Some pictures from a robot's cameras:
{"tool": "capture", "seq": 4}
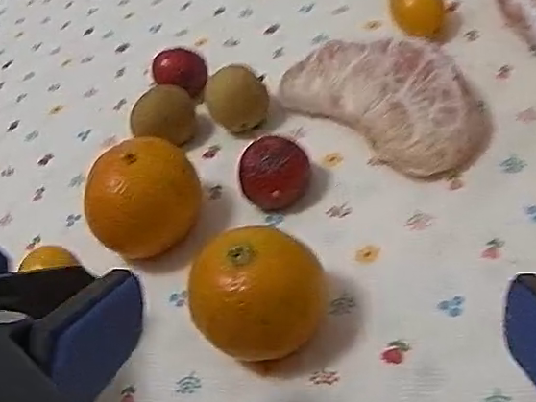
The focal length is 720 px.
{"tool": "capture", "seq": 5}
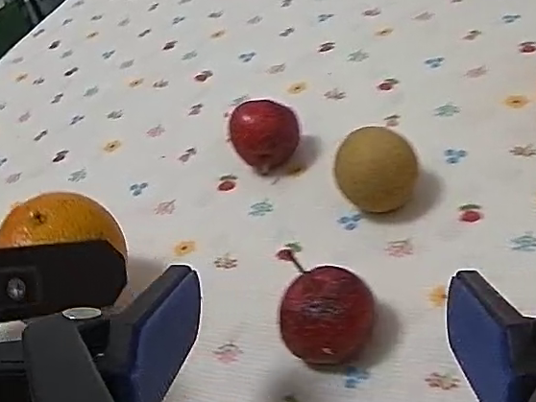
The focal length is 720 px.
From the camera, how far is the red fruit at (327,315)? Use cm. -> 17.3
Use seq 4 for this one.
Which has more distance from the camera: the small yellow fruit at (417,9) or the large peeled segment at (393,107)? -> small yellow fruit
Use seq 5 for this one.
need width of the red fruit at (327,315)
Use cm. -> 2.5
